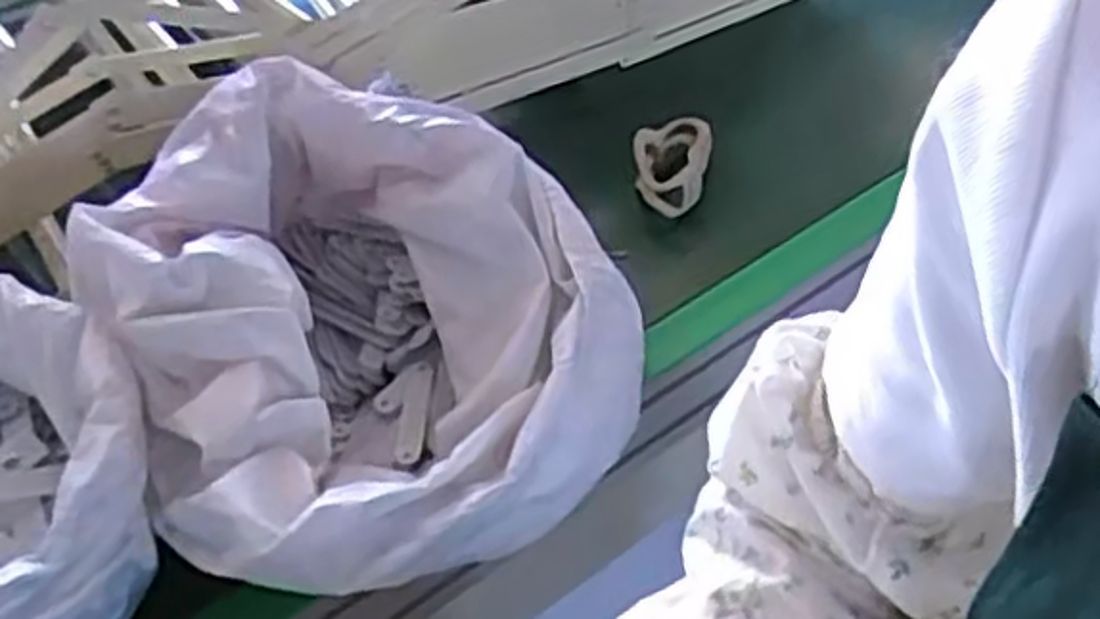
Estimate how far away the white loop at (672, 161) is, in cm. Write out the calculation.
Edge pixels: (677, 117), (677, 219)
Actual size ≈ 8.8 cm
Size in the image = 219 - 117 = 102 px
Focal length ≈ 1110 px
Distance from the camera = focal length × actual size / size in the image = 1110 × 8.8 / 102 = 95.8 cm
